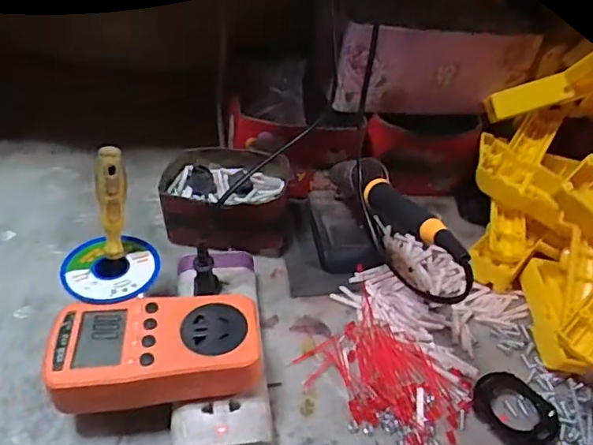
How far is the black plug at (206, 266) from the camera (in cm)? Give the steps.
Opposite edges: (202, 243), (203, 295)
True size ≈ 4.0 cm
Size in the image = √((203 - 202)² + (295 - 243)²) = 52 px
Focal length ≈ 530 px
Distance = focal length · true size / size in the image = 530 · 4.0 / 52 = 40.8 cm
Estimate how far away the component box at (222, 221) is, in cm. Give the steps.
Opposite edges: (159, 200), (287, 200)
True size ≈ 12.2 cm
Size in the image = 287 - 159 = 128 px
Distance = focal length · true size / size in the image = 530 · 12.2 / 128 = 50.5 cm
